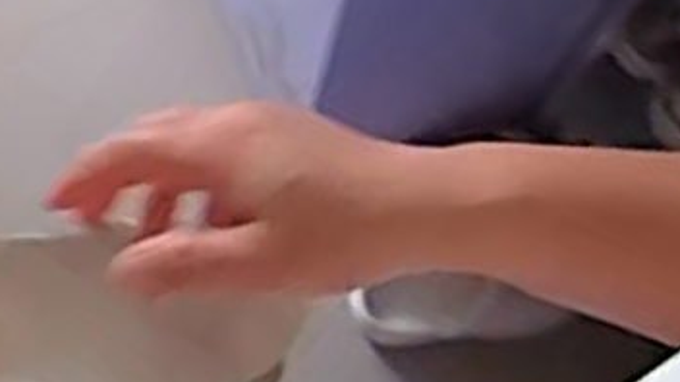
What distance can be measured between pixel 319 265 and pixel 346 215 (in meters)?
0.020

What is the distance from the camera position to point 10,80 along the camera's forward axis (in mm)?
1739

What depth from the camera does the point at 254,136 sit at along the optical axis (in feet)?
1.615

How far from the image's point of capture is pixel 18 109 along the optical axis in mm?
1747

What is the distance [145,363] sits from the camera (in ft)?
1.777

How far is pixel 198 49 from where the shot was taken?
1.746m

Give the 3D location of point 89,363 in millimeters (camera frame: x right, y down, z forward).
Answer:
(-91, 63, 530)

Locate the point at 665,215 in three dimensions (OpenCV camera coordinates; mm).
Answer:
(104, 8, 484)

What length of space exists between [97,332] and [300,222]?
0.101 meters

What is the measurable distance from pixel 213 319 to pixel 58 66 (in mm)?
1223

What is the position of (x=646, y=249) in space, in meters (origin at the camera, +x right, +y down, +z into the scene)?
(0.099, 0.019, 0.486)

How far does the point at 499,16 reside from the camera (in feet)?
4.262

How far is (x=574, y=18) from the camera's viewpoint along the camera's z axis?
1.265 meters

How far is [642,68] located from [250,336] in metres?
0.701

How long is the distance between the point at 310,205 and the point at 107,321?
0.105 metres

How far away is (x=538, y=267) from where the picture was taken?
0.494 meters

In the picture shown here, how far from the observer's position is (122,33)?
5.694ft

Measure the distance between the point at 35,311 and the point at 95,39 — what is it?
1244 millimetres
